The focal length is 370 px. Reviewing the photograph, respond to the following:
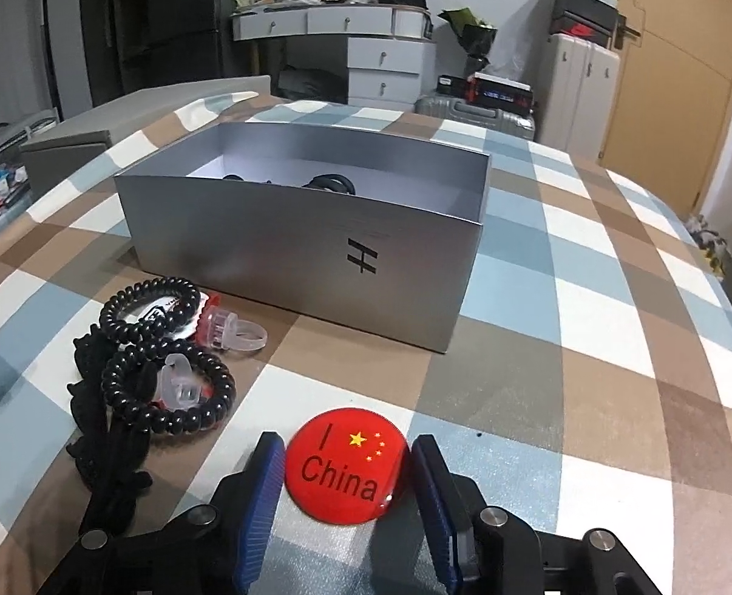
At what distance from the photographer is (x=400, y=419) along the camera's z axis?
5.30 inches

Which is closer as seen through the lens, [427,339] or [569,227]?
[427,339]

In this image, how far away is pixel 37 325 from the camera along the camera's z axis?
15.9 centimetres

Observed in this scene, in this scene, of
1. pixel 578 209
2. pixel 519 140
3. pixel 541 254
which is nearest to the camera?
pixel 541 254

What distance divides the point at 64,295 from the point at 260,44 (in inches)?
80.29

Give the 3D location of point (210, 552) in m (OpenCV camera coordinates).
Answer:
(-0.032, 0.052, 0.059)

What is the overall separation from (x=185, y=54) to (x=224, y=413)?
7.256 feet

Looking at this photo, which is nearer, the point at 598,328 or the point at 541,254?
the point at 598,328

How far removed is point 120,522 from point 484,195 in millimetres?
176

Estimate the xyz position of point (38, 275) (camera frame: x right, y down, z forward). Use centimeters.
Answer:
(-23.7, -2.6, 19.6)

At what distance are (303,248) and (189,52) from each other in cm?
214.7

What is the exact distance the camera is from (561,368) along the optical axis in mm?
159

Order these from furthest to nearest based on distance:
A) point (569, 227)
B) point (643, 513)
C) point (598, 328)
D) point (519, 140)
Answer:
1. point (519, 140)
2. point (569, 227)
3. point (598, 328)
4. point (643, 513)

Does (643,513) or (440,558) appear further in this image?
(643,513)

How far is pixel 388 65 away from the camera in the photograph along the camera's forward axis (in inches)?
56.48

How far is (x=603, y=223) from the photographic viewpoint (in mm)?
297

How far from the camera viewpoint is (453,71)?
1.675 metres

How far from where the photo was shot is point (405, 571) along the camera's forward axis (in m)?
0.091

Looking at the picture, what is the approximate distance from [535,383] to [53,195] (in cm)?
45.7

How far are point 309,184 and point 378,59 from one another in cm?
160.3

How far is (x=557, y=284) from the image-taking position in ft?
0.691

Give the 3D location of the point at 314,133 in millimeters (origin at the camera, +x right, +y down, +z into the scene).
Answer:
(-31, -102, 214)

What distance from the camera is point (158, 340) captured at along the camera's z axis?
0.451 feet
